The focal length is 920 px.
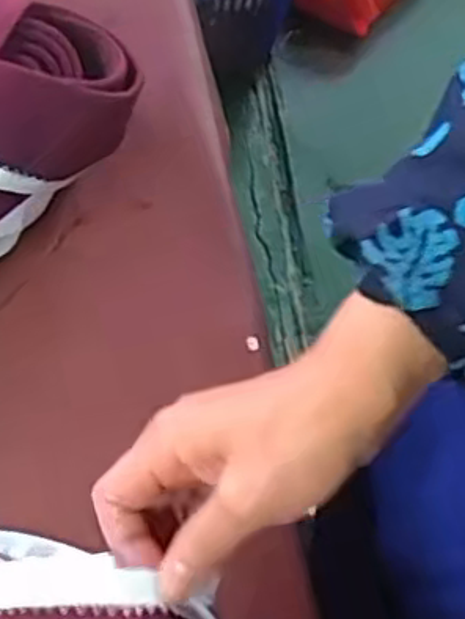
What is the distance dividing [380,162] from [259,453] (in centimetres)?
124.9

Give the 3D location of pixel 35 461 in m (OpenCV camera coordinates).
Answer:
(-0.121, 0.091, 0.566)

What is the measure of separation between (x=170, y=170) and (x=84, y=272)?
0.107 m

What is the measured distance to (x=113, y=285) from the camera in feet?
1.948

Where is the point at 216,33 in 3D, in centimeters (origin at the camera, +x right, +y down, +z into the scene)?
(-2.7, -45.8, 150.3)

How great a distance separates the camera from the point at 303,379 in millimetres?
402

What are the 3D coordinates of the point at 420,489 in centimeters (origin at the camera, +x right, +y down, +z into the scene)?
(11.0, 10.5, 58.2)

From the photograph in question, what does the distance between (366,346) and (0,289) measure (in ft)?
0.897

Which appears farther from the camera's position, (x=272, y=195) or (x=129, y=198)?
(x=272, y=195)

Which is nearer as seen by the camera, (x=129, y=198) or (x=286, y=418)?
(x=286, y=418)

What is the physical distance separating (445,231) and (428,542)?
0.266 m

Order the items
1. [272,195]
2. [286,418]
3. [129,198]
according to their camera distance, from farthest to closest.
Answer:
[272,195] → [129,198] → [286,418]

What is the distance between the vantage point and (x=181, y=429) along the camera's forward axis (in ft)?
1.363

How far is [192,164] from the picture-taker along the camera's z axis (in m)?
0.659

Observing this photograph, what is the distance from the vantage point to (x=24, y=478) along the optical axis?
0.562m

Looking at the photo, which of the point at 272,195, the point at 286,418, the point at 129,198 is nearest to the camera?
the point at 286,418

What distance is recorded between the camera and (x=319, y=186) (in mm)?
1517

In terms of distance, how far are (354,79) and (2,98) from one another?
119.5 cm

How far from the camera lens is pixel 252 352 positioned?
596 mm

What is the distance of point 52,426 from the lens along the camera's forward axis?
571 mm

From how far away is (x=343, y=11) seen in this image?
163.4 centimetres

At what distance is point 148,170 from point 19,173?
122 mm
